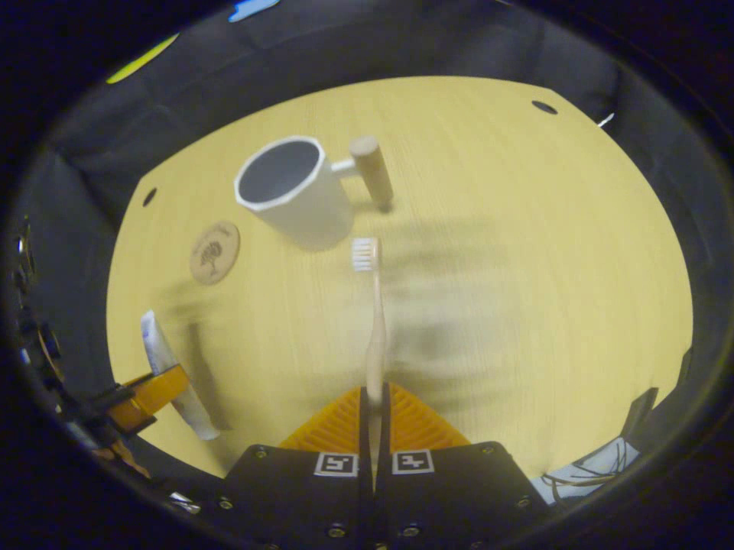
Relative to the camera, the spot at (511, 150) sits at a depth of 27.4 cm.
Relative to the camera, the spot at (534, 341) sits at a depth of 19.9 cm.
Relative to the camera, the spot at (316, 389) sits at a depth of 21.8 cm.
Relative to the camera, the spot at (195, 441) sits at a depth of 21.7 cm.
